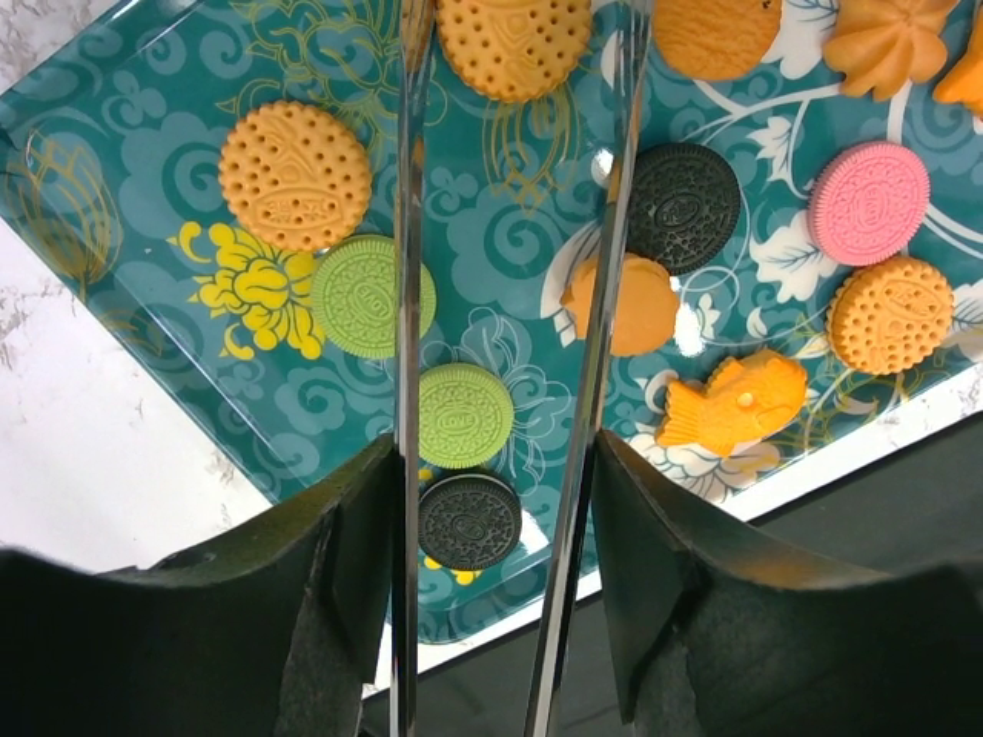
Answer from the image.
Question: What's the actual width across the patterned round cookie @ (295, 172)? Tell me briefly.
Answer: In reality, the patterned round cookie @ (295, 172) is 47 mm wide.

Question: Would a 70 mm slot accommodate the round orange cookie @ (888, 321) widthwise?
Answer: yes

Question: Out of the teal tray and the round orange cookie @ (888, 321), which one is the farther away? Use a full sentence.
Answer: Between the teal tray and the round orange cookie @ (888, 321), the more distant from the lens is the round orange cookie.

